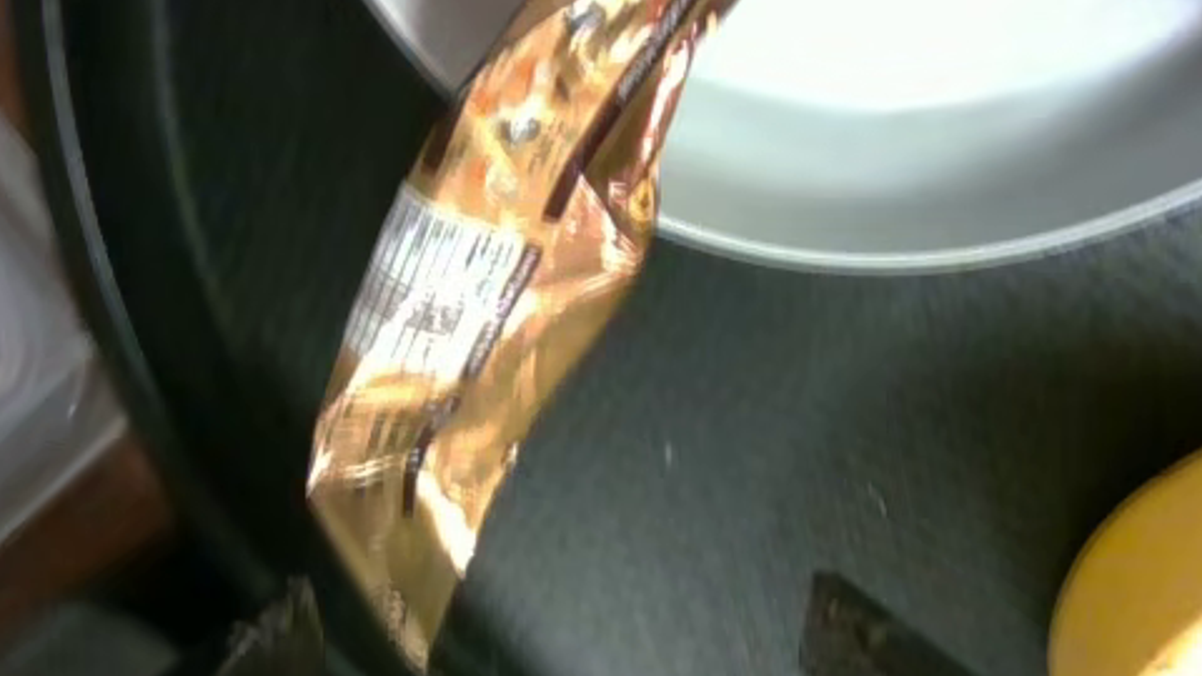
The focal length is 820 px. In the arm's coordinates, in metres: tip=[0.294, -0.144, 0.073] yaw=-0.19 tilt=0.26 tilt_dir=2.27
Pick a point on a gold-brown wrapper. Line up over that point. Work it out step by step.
Gold-brown wrapper: pixel (519, 231)
Spot straight below the gripper: (638, 387)
Offset right in the picture ~ -0.013 m
Offset up in the picture ~ 0.040 m
Picture right, in the arm's axes = (cos(yaw), sin(yaw)) = (cos(-0.19), sin(-0.19)) = (0.982, -0.189)
Picture up, in the arm's axes = (-sin(yaw), cos(yaw)) = (0.189, 0.982)
Move = offset right * picture right + offset up * picture up = -0.013 * (0.982, -0.189) + 0.040 * (0.189, 0.982) = (-0.005, 0.042) m
New position = tip + move = (0.294, -0.144) + (-0.005, 0.042) = (0.289, -0.102) m
Distance to move = sqrt((-0.005)**2 + 0.042**2) = 0.042 m
Already lined up (within 0.02 m)? 0.042 >= 0.02, so no
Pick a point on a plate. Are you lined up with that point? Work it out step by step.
Plate: pixel (1020, 61)
Spot straight below the gripper: (638, 387)
Offset right in the picture ~ 0.062 m
Offset up in the picture ~ 0.065 m
Picture right, in the arm's axes = (cos(yaw), sin(yaw)) = (cos(-0.19), sin(-0.19)) = (0.982, -0.189)
Picture up, in the arm's axes = (-sin(yaw), cos(yaw)) = (0.189, 0.982)
Move = offset right * picture right + offset up * picture up = 0.062 * (0.982, -0.189) + 0.065 * (0.189, 0.982) = (0.073, 0.052) m
New position = tip + move = (0.294, -0.144) + (0.073, 0.052) = (0.367, -0.092) m
Distance to move = sqrt(0.073**2 + 0.052**2) = 0.090 m
Lined up (within 0.02 m)? 0.090 >= 0.02, so no
